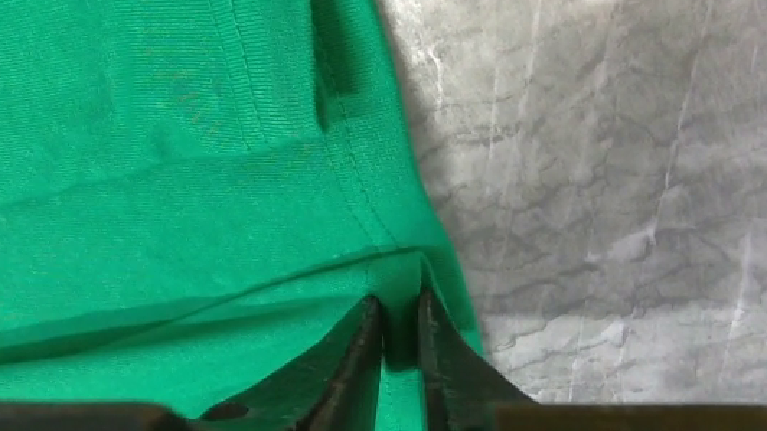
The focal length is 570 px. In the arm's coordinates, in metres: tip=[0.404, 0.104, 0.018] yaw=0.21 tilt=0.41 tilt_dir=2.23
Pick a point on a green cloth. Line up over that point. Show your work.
Green cloth: at (185, 183)
Going straight down, the gripper lands at: (399, 307)
Error right in the picture: about -0.057 m
Error up in the picture: about 0.030 m
Picture right, in the arm's axes = (cos(yaw), sin(yaw)) = (cos(0.21), sin(0.21)) = (0.978, 0.208)
Picture up, in the arm's axes = (-sin(yaw), cos(yaw)) = (-0.208, 0.978)
Move = error right * picture right + error up * picture up = -0.057 * (0.978, 0.208) + 0.030 * (-0.208, 0.978) = (-0.062, 0.017) m
New position = tip + move = (0.404, 0.104) + (-0.062, 0.017) = (0.342, 0.121) m
Distance to move = sqrt((-0.062)^2 + 0.017^2) = 0.064 m
Lined up before the move (within 0.02 m)? 0.064 >= 0.02, so no
